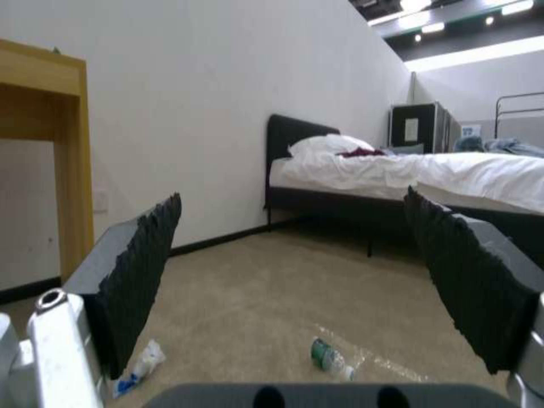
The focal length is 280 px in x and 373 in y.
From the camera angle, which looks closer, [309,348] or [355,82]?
[309,348]

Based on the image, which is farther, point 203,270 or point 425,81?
point 425,81

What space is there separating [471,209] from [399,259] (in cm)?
51.5

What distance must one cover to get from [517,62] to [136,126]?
6.212 meters

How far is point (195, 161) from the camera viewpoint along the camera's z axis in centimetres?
200.1

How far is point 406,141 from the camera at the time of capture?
4894 millimetres

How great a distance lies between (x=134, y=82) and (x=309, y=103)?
6.302 feet

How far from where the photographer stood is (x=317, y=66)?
10.391 feet

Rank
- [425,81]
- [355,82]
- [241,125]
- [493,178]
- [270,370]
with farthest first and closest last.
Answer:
1. [425,81]
2. [355,82]
3. [241,125]
4. [493,178]
5. [270,370]

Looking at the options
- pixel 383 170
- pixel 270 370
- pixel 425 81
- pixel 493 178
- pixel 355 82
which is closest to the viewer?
pixel 270 370

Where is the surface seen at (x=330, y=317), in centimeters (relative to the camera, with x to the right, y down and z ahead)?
(25.2, 38.1, 121.7)

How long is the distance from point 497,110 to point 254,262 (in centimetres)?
532.6

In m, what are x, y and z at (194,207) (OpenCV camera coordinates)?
(-0.571, 0.026, 2.009)

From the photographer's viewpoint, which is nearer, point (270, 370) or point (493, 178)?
point (270, 370)

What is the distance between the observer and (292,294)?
1421 millimetres

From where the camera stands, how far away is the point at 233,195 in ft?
7.528

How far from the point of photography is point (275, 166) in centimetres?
254.4

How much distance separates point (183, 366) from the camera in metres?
0.906

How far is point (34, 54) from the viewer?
97.4cm

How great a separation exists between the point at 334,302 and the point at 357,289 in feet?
0.724

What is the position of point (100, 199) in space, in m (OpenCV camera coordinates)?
(-0.967, -0.013, 1.536)

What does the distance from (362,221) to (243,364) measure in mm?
1360

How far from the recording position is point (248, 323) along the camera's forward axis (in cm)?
115.6
